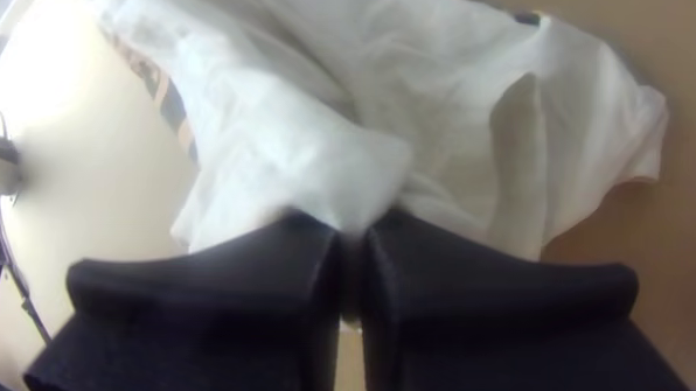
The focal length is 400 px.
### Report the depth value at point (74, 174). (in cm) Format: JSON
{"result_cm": 38.4}

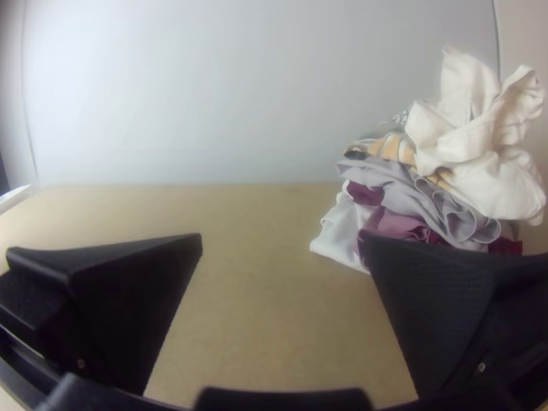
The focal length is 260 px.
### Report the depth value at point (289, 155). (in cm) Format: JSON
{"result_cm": 63.9}

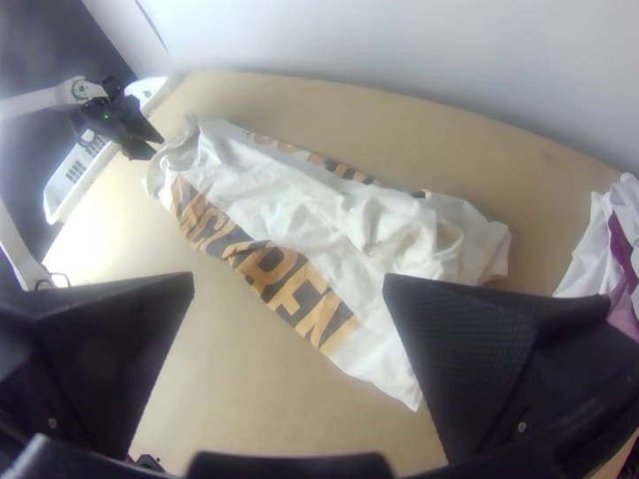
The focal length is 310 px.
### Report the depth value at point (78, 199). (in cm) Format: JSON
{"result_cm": 61.2}

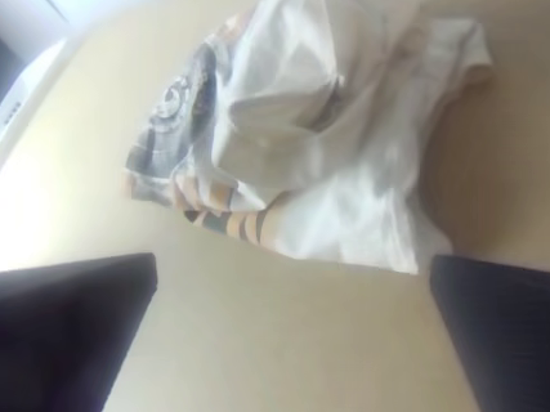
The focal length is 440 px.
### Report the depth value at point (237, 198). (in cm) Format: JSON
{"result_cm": 36.7}

